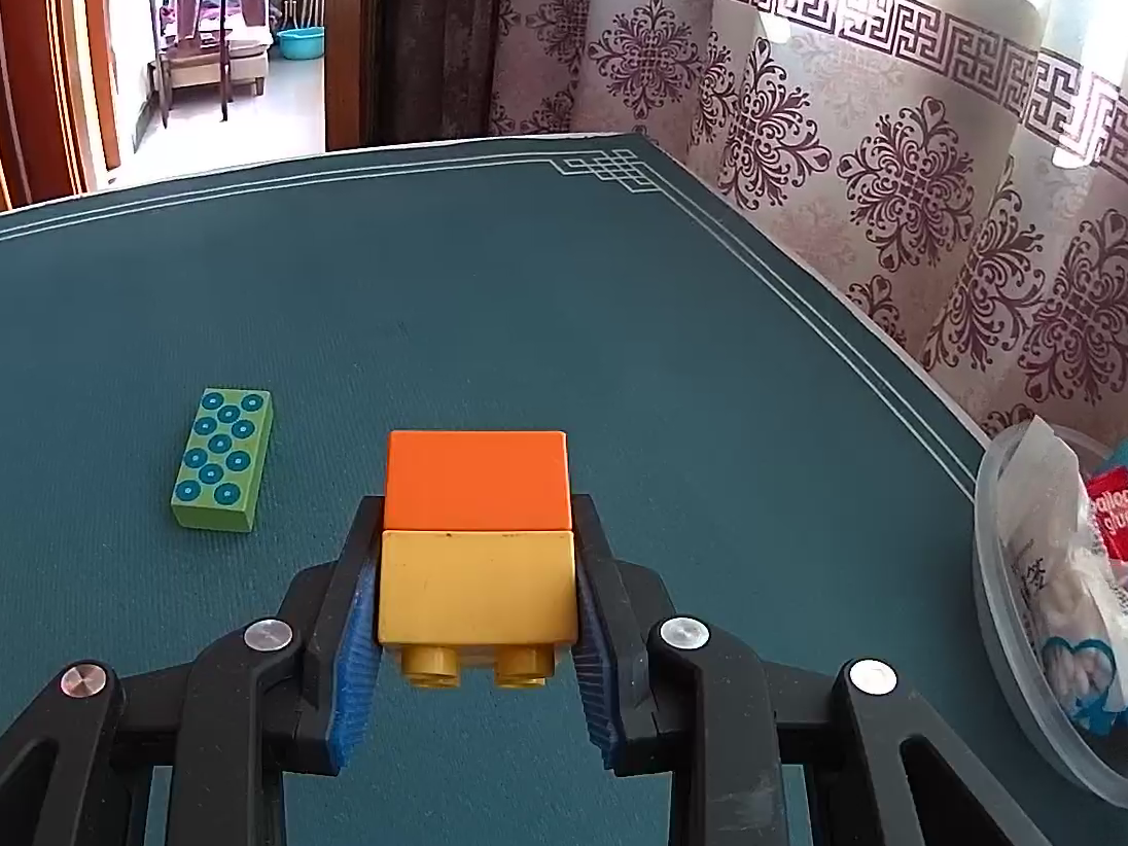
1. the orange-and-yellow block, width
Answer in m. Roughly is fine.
0.03 m
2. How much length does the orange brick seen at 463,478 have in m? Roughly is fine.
0.03 m
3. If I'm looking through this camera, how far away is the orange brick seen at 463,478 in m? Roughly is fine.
0.11 m
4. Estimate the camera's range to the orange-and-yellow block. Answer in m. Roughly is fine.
0.10 m
